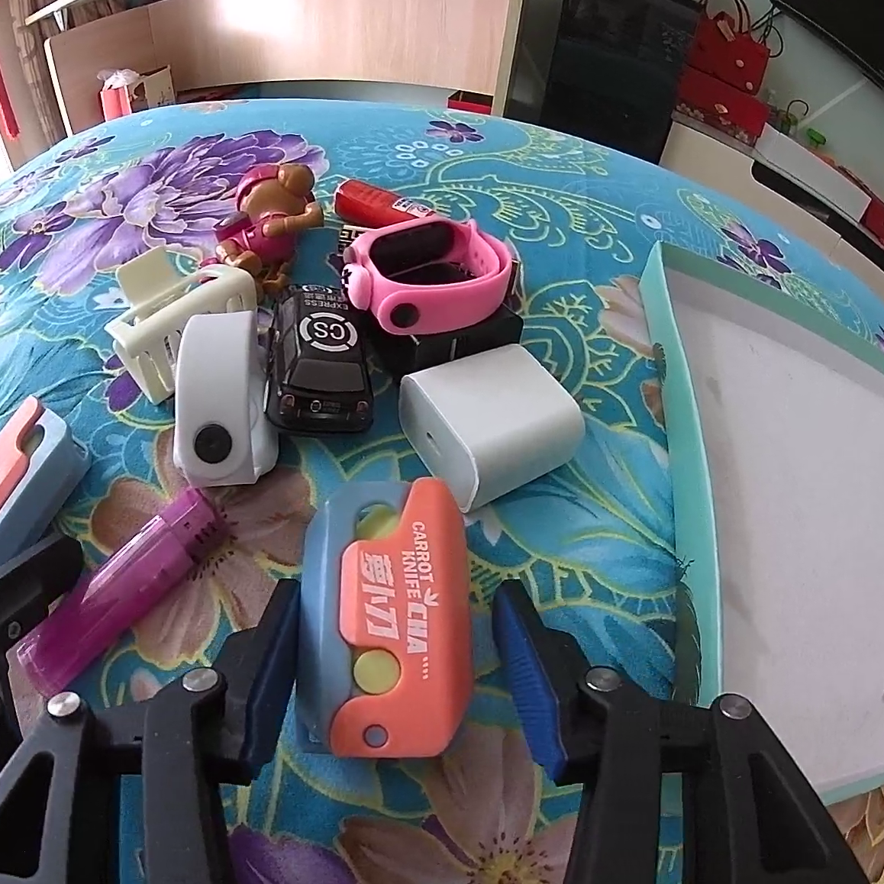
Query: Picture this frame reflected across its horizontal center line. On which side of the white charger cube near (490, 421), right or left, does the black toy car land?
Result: Left.
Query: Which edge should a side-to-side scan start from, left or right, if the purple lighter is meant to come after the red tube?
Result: Right.
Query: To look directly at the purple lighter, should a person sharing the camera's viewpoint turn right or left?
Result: Left.
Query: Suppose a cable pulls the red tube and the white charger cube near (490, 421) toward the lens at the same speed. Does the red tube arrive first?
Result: No.
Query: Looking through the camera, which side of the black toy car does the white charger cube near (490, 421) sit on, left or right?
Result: Right.
